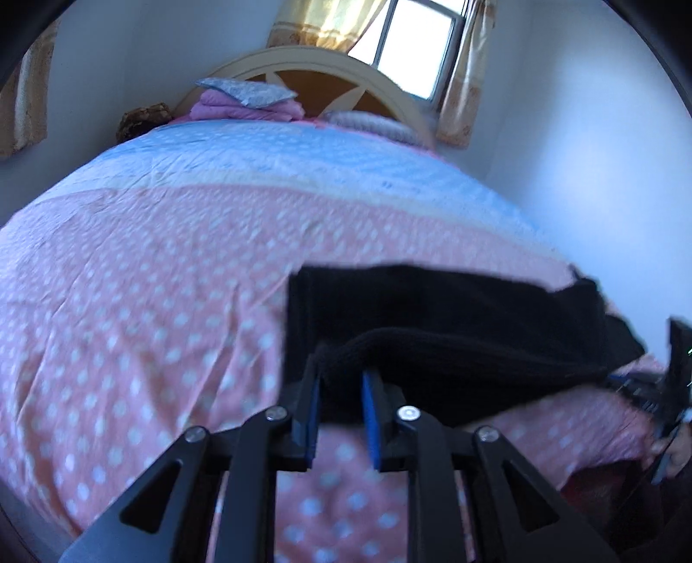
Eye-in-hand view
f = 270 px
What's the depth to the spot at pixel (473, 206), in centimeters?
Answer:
60.5
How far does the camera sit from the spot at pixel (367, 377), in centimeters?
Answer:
9.8
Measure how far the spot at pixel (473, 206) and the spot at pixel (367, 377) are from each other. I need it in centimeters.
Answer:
66.8
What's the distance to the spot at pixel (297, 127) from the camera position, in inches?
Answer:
37.7
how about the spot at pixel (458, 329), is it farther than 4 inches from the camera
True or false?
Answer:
True.
